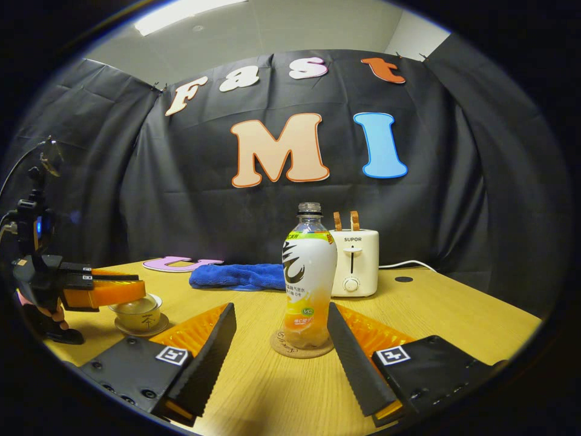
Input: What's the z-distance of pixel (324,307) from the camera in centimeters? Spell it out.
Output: twenty-one centimetres
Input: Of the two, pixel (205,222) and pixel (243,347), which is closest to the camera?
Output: pixel (243,347)
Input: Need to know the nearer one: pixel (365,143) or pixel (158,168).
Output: pixel (365,143)
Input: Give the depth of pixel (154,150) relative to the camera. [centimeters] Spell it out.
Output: ninety centimetres
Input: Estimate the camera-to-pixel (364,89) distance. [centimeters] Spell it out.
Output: sixty-five centimetres
